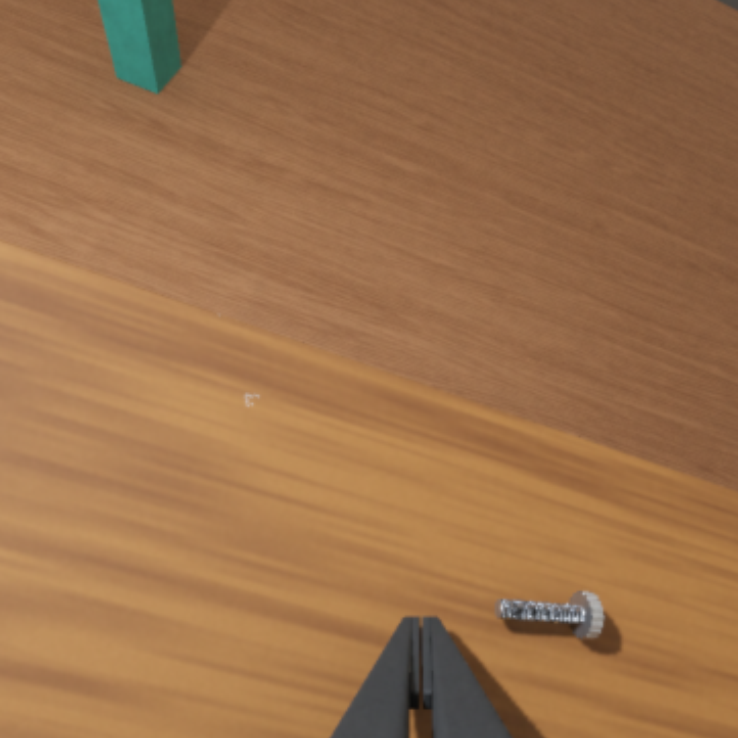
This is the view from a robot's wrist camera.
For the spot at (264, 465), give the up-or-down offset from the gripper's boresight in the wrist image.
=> Should be 0.034 m up.
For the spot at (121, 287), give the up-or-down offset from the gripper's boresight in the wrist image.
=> Should be 0.079 m up.
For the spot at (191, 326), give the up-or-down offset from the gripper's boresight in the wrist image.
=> Should be 0.068 m up.
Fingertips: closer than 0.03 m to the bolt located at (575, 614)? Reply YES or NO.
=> NO
